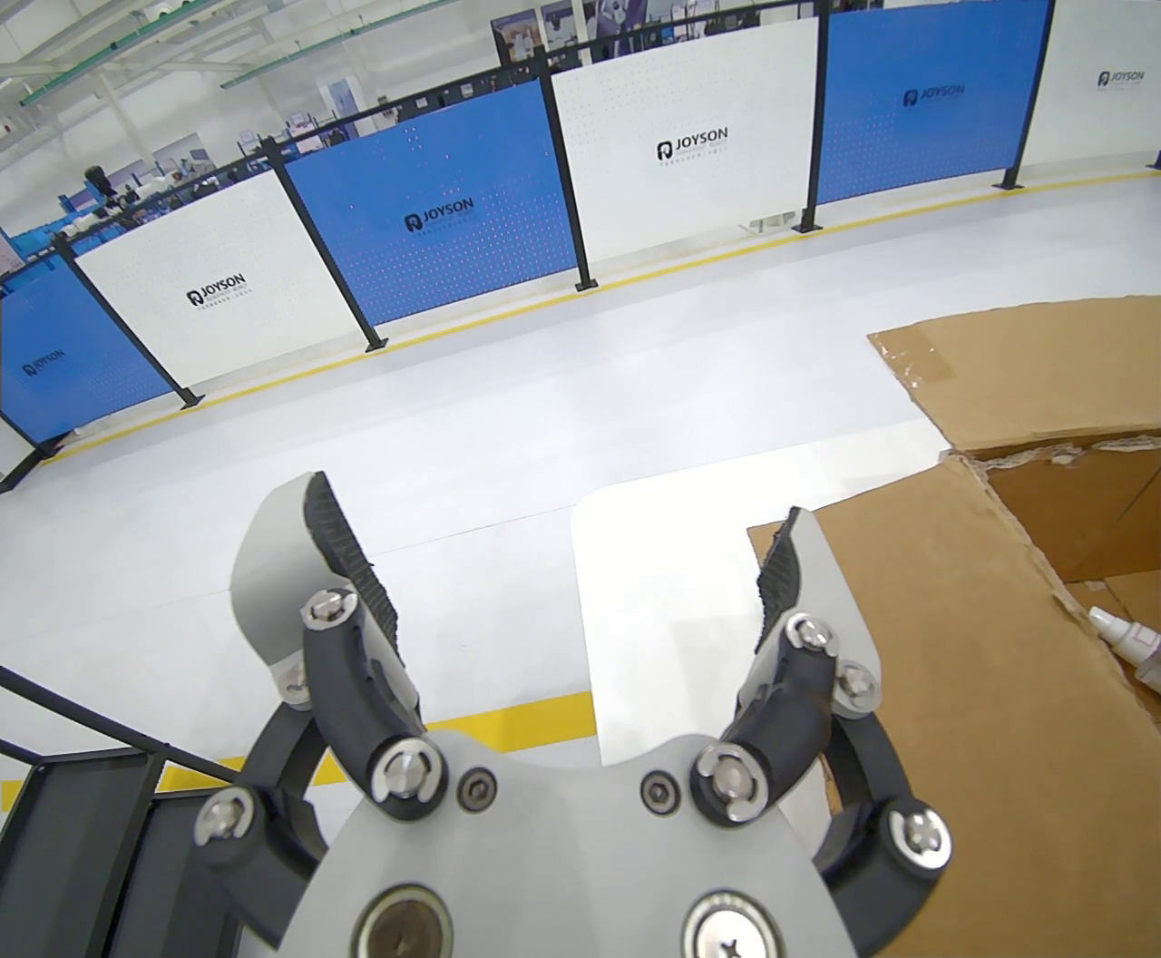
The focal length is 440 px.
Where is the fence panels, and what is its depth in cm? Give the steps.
Location: (426, 228)
Edges: (330, 254), (558, 166)
Span in pixels = √((558 − 330)² + (254 − 166)²) = 244 px
Actual span ≈ 140.0 cm
Distance = focal length × actual span ÷ span in pixels = 440 × 140.0 ÷ 244 = 252.5 cm
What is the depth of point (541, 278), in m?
2.762
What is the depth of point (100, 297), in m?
2.415
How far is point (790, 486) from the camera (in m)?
0.448
